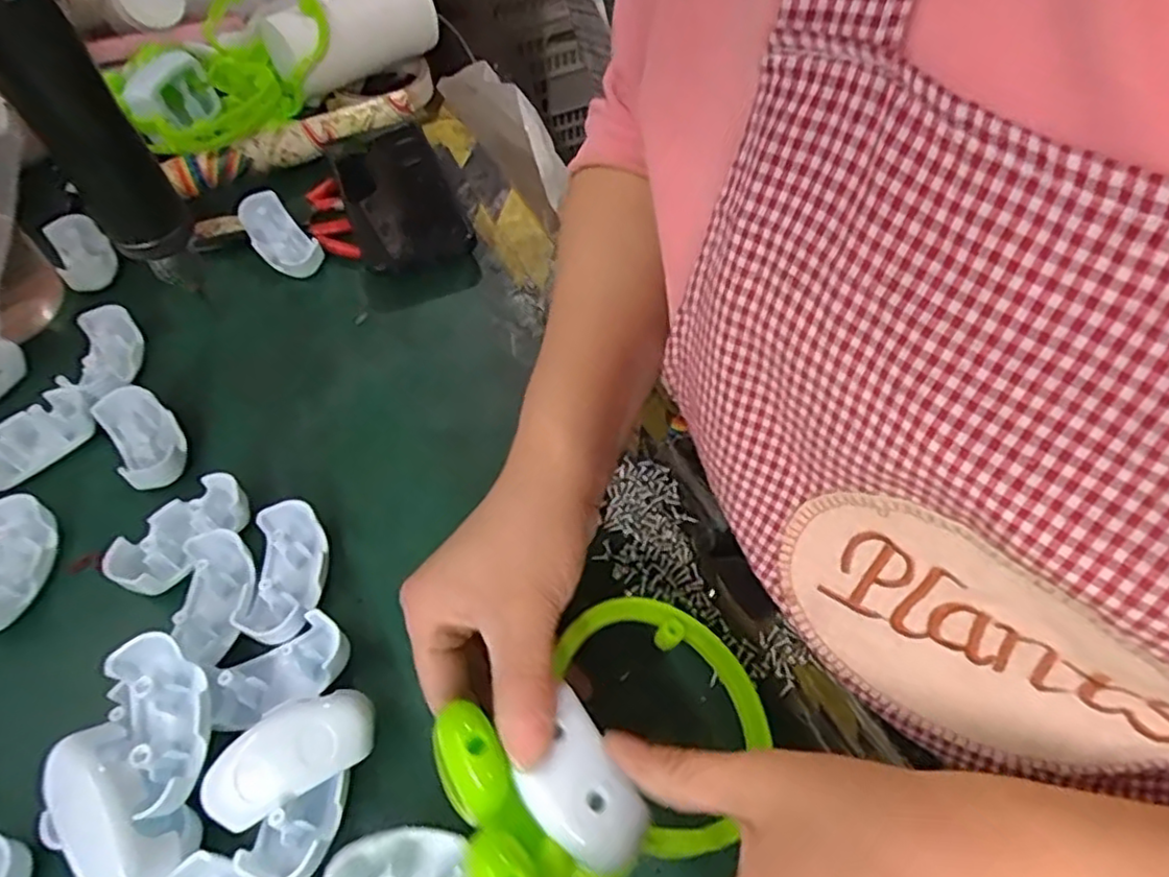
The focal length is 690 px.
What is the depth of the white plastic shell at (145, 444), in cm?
38.3
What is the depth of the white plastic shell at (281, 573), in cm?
33.3
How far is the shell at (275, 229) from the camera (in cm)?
48.2
